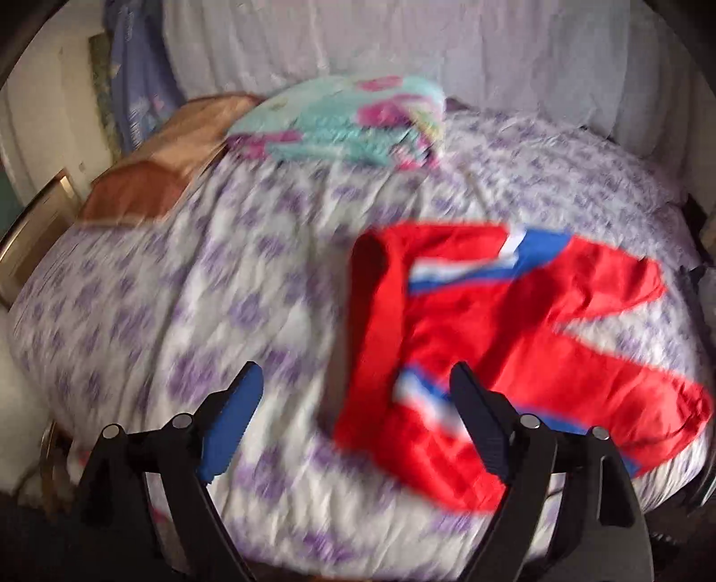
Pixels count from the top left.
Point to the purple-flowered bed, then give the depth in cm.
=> (215, 305), 28.2cm
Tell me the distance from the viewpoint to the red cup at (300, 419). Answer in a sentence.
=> This photo doesn't show any red cup.
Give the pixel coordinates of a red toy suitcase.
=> I can't see the red toy suitcase here.
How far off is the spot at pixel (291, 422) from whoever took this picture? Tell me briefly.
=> 20.4cm or so.
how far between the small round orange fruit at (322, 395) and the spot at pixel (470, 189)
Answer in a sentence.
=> This image doesn't seem to have a small round orange fruit in it.
